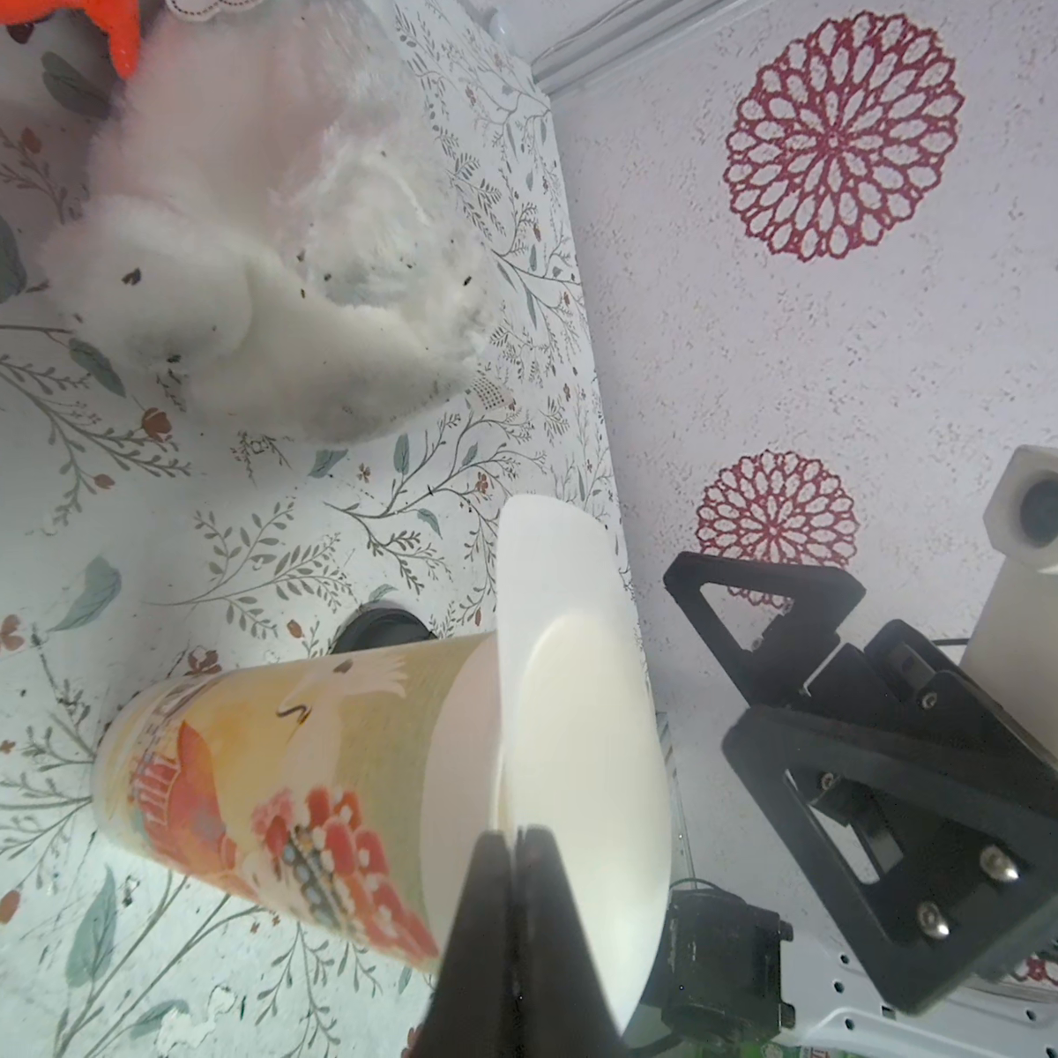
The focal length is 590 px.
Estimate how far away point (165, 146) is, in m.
0.189
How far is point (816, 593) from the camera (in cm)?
23.6
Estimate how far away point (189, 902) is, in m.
0.224
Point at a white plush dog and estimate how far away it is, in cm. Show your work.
Location: (249, 152)
Endpoints: (66, 310), (443, 155)
Apparent span = sqrt((443 - 66)^2 + (310 - 155)^2) = 408 px
Real span: about 11.8 cm
Distance = focal length * real span / apparent span = 590 * 11.8 / 408 = 17.1 cm
